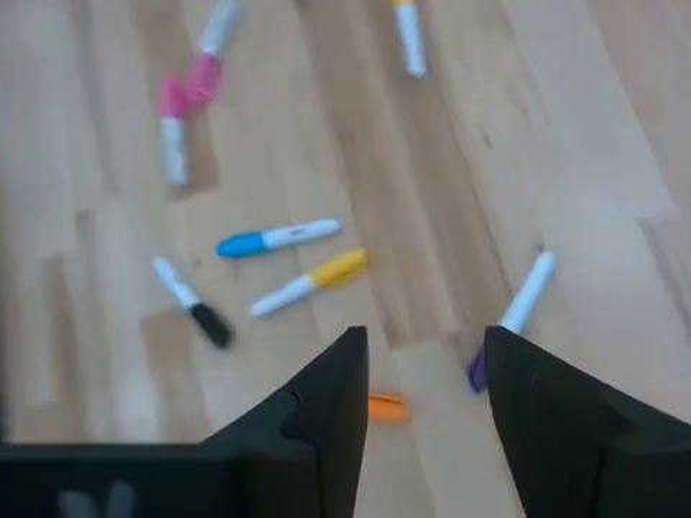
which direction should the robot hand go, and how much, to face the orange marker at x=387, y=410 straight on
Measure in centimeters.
0.7 centimeters left and 12.2 centimeters down should do it.
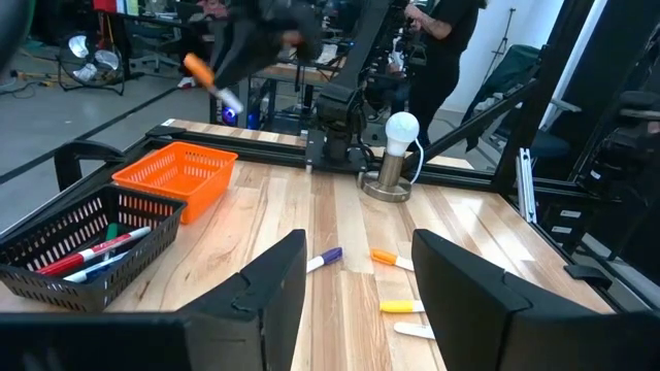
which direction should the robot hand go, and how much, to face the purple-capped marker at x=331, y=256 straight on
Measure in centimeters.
1.2 centimeters left and 17.3 centimeters down should do it.
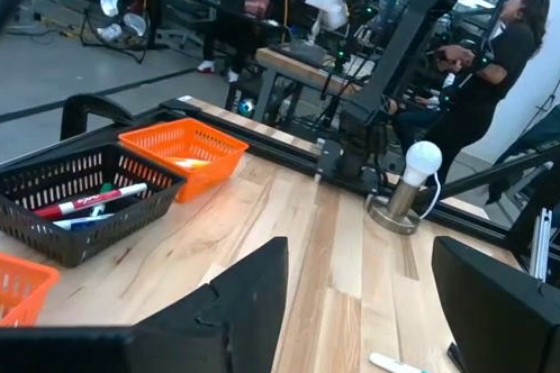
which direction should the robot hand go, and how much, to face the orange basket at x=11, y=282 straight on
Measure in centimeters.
23.6 centimeters left and 9.1 centimeters down should do it.
